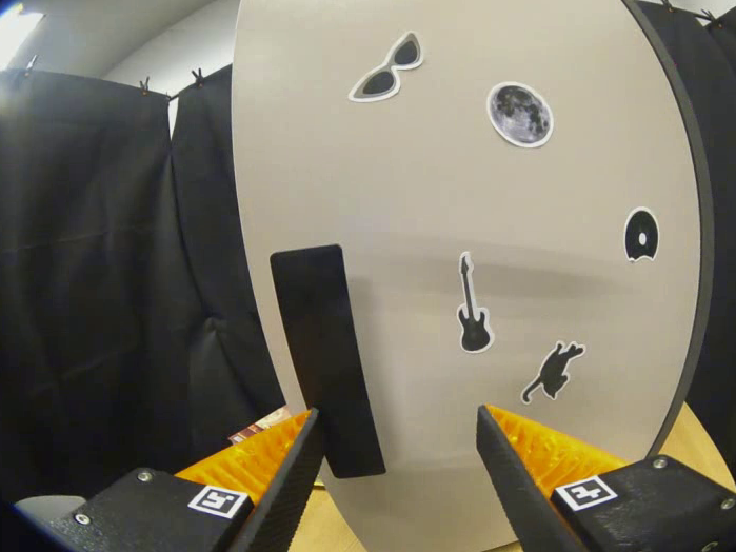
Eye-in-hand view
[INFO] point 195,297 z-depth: 0.96 meters
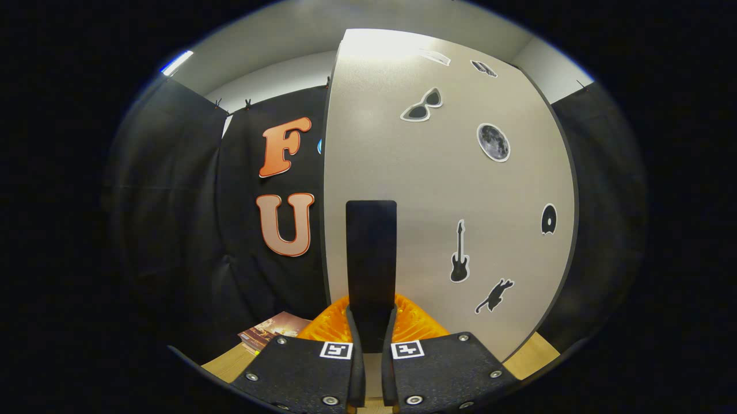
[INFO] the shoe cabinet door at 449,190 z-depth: 0.15 meters
